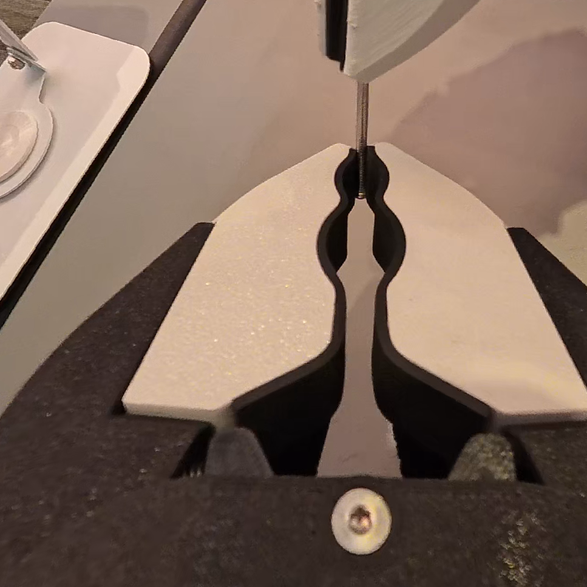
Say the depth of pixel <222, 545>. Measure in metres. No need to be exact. 0.06
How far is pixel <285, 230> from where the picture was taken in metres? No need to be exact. 0.09
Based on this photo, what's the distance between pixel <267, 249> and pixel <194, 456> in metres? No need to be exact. 0.04
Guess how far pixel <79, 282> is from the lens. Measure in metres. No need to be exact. 0.34
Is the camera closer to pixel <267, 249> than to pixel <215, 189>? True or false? True
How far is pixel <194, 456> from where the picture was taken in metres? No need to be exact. 0.07
